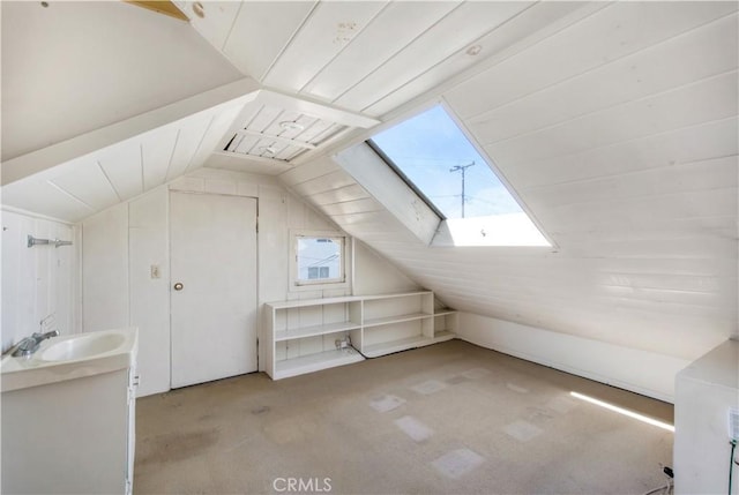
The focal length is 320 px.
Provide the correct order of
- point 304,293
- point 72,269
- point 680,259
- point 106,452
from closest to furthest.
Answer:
point 106,452 < point 680,259 < point 72,269 < point 304,293

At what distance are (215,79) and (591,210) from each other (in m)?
1.87

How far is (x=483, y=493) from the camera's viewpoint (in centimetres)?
173

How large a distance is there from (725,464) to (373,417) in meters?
1.92

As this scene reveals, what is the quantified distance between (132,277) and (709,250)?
3.89 meters

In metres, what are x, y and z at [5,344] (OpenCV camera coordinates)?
(-1.48, 0.39, 1.30)

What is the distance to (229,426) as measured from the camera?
7.77 ft

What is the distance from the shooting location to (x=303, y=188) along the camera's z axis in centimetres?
324

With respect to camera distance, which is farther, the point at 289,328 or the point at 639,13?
the point at 289,328

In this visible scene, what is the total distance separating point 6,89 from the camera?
97 cm

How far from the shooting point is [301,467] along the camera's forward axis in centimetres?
192

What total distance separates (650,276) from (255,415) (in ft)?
9.45

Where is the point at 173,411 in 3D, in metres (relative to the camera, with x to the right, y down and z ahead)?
(-1.56, 1.31, 2.57)

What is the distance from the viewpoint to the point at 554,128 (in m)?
1.35

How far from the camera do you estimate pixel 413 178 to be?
2705 mm

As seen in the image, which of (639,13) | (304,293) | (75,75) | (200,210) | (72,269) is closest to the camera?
(639,13)

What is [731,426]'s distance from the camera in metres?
1.40

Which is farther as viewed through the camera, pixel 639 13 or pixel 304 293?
pixel 304 293

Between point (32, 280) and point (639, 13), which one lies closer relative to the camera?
point (639, 13)

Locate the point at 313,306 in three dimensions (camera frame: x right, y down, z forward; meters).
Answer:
(-0.65, 0.69, 3.74)

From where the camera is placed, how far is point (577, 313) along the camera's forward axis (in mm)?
2834

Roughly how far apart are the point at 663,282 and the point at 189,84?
2.69m

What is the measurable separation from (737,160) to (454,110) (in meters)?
1.02
